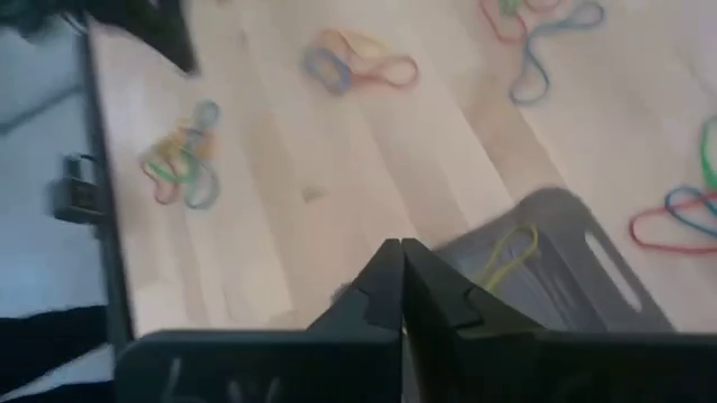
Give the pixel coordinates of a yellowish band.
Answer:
(506, 252)

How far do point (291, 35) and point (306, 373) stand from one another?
480 mm

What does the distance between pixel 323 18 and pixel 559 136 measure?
0.305 meters

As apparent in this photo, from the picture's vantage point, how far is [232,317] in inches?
14.54

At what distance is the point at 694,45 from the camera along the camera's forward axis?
1.074ft

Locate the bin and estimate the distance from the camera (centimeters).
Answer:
(583, 263), 28.2 centimeters

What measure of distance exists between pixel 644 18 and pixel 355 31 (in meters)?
0.292

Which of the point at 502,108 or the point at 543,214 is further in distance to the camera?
the point at 502,108

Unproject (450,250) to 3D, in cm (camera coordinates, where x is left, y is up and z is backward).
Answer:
(-8.5, -4.8, -33.1)

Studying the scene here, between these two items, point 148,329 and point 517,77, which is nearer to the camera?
point 517,77

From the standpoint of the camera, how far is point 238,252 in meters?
0.388

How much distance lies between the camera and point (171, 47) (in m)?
0.319

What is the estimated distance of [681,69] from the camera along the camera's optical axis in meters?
0.324

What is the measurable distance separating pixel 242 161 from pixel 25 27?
208 millimetres

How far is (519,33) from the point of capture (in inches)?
14.77

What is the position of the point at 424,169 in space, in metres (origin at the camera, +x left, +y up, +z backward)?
(-0.066, 0.028, -0.361)

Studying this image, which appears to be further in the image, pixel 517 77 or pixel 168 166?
pixel 168 166

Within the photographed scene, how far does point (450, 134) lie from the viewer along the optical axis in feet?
1.194

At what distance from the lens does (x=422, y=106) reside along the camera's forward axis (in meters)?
0.381
